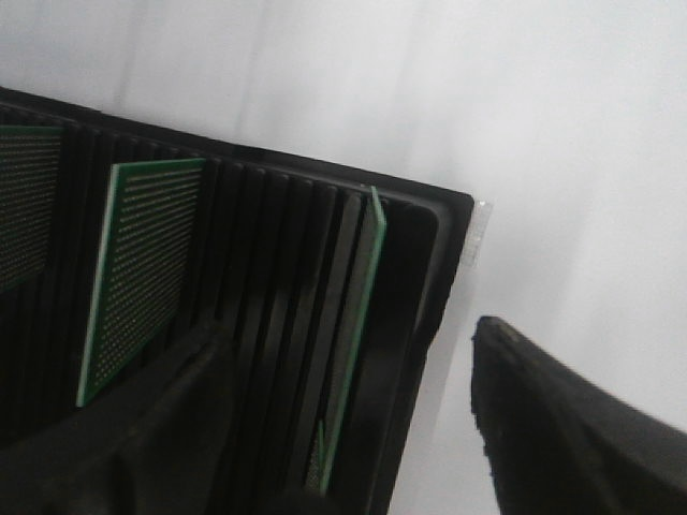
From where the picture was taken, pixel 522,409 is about 0.09 m away.
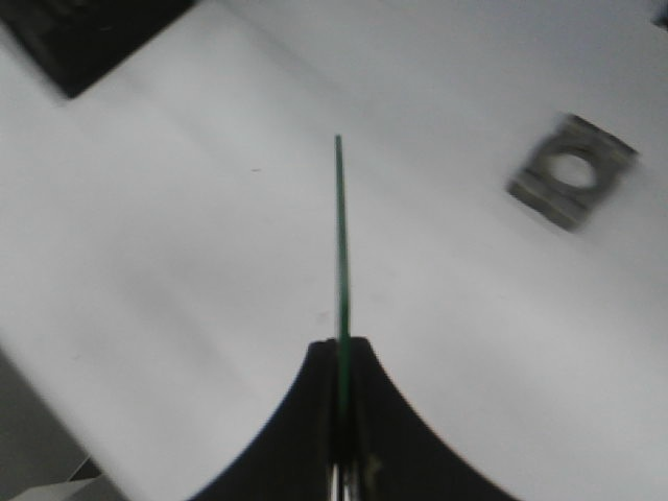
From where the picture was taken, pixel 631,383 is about 0.22 m away.
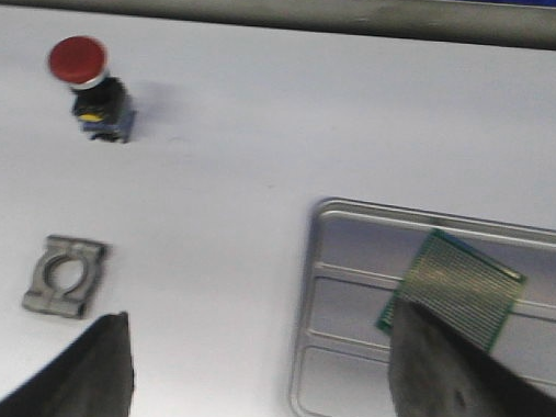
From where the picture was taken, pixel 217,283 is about 0.34 m away.
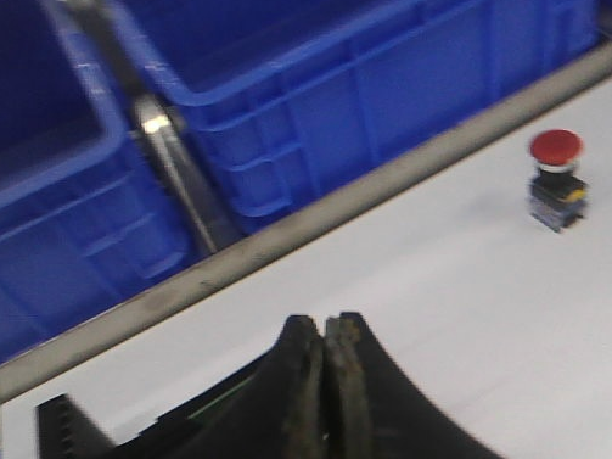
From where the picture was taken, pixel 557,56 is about 0.58 m away.
